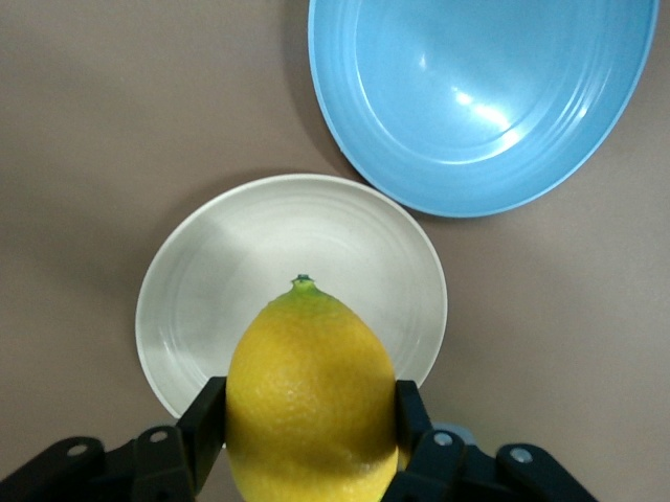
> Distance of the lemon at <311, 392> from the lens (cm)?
12.4 cm
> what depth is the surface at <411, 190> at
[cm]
25.8 cm
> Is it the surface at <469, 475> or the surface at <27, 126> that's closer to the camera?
the surface at <469, 475>
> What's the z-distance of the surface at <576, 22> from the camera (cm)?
24.8 cm
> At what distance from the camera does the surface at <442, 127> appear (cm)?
25.8 cm
